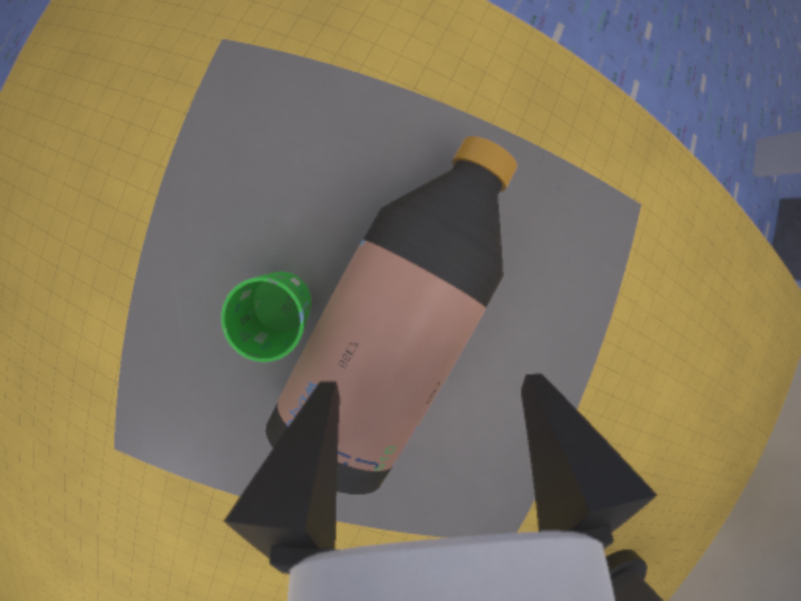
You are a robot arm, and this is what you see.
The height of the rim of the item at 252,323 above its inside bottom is 54 mm.
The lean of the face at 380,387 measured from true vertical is 89°.
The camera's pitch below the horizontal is 78°.
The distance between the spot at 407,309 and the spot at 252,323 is 87 mm.
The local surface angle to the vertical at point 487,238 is 52°.
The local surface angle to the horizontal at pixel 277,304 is 0°.
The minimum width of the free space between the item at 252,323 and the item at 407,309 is 4 mm.
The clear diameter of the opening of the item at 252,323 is 32 mm.
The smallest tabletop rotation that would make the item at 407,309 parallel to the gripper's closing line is 59°.
